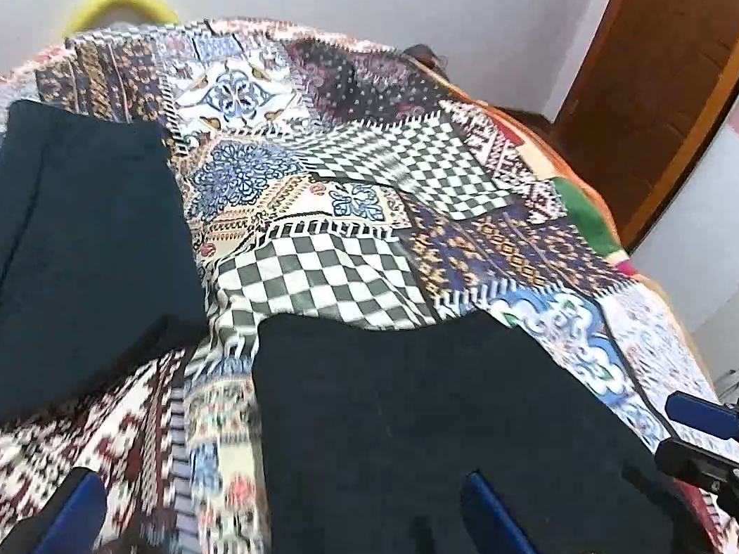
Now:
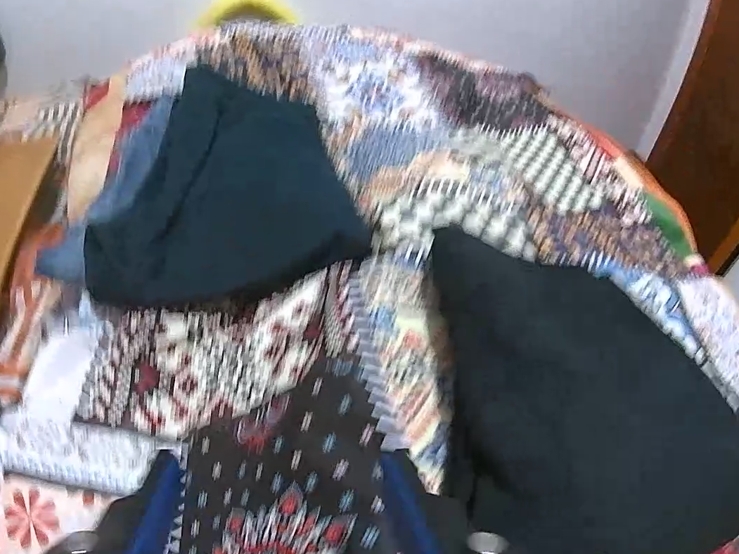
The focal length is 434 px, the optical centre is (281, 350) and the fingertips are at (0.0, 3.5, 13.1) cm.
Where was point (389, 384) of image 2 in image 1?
out of view
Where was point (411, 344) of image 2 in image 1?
[239, 495]
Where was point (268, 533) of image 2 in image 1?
out of view
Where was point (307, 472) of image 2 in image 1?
out of view
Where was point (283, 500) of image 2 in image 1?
out of view
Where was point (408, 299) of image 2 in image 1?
[232, 428]
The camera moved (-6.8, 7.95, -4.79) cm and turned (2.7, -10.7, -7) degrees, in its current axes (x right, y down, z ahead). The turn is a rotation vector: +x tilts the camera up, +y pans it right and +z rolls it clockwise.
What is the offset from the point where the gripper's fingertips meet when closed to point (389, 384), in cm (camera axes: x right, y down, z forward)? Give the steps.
Same point in image 1: out of view, so can't triangulate
Depth by eye: about 21.8 cm
Right of the camera: about 5.6 cm
Down from the camera: about 1.8 cm
Offset = (right, down, depth) - fingertips = (5.6, 1.8, 21.8) - (0.0, 3.5, 13.1) = (5.6, -1.7, 8.7) cm
Would the fingertips close on that exact spot? no
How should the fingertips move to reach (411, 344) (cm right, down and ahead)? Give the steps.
Same point in image 1: (239, 495)
Lens distortion: small
With the camera's turn undone = (239, 495) rotated by (-2.7, 10.7, 7) degrees = (301, 516)
Shift in y = 516 - 344 = 172 px
Pixels from centre = 516 - 350 = 166 px
Depth = (focal length * move down - pixels from centre * move ahead) / shift = (434 * 7.95 - 166 * (-4.79)) / 172 = (3450.3 - (-795.14)) / 172 = 4245.44 / 172 = 24.7 cm
Right of the camera: about 7.7 cm
Down from the camera: about -0.3 cm
Offset = (right, down, depth) - fingertips = (7.7, -0.3, 24.7) - (0.0, 3.5, 13.1) = (7.7, -3.8, 11.6) cm
Would the fingertips close on that exact spot? no
